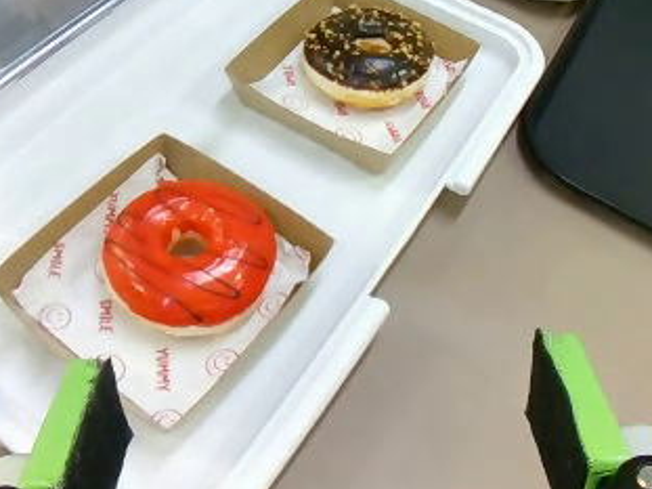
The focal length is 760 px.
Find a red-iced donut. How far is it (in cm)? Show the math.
Position in the image: (191, 248)
Edges: (115, 218), (261, 291)
Apparent size = √((261 − 115)² + (291 − 218)²) = 163 px
Physical size ≈ 9.0 cm
Depth = focal length × physical size ÷ apparent size = 760 × 9.0 ÷ 163 = 42.0 cm
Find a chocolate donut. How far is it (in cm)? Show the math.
Position in the image: (363, 55)
Edges: (306, 36), (425, 76)
Apparent size = √((425 − 306)² + (76 − 36)²) = 126 px
Physical size ≈ 9.0 cm
Depth = focal length × physical size ÷ apparent size = 760 × 9.0 ÷ 126 = 54.3 cm
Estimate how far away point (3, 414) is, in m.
0.35
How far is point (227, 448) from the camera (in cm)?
36.1
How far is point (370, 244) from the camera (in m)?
0.45
